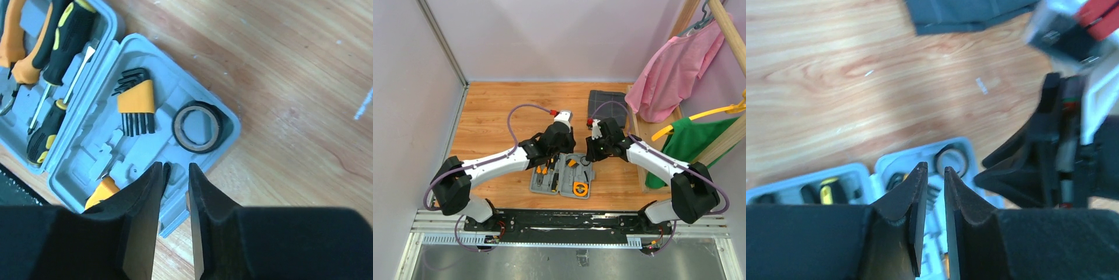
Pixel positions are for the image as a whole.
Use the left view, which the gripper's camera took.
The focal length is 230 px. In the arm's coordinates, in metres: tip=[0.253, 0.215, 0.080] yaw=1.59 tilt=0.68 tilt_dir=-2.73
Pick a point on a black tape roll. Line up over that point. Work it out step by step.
Black tape roll: at (198, 125)
Spot straight below the gripper: (194, 148)
Offset right in the picture ~ 0.002 m
Offset up in the picture ~ 0.019 m
Picture right, in the arm's axes = (cos(yaw), sin(yaw)) = (cos(1.59), sin(1.59)) = (-0.019, 1.000)
Picture up, in the arm's axes = (-sin(yaw), cos(yaw)) = (-1.000, -0.019)
Move = offset right * picture right + offset up * picture up = 0.002 * (-0.019, 1.000) + 0.019 * (-1.000, -0.019) = (-0.019, 0.002) m
New position = tip + move = (0.253, 0.215) + (-0.019, 0.002) = (0.234, 0.217) m
Length of the move = sqrt((-0.019)**2 + 0.002**2) = 0.019 m
Lined up before the move (within 0.02 m)? 0.019 < 0.02, so yes
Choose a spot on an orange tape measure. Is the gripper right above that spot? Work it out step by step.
Orange tape measure: at (104, 191)
Spot straight below the gripper: (194, 148)
Offset right in the picture ~ -0.092 m
Offset up in the picture ~ -0.052 m
Picture right, in the arm's axes = (cos(yaw), sin(yaw)) = (cos(1.59), sin(1.59)) = (-0.019, 1.000)
Picture up, in the arm's axes = (-sin(yaw), cos(yaw)) = (-1.000, -0.019)
Move = offset right * picture right + offset up * picture up = -0.092 * (-0.019, 1.000) + (-0.052) * (-1.000, -0.019) = (0.054, -0.091) m
New position = tip + move = (0.253, 0.215) + (0.054, -0.091) = (0.307, 0.124) m
Length of the move = sqrt(0.054**2 + (-0.091)**2) = 0.106 m
Lined up (within 0.02 m)? 0.106 >= 0.02, so no
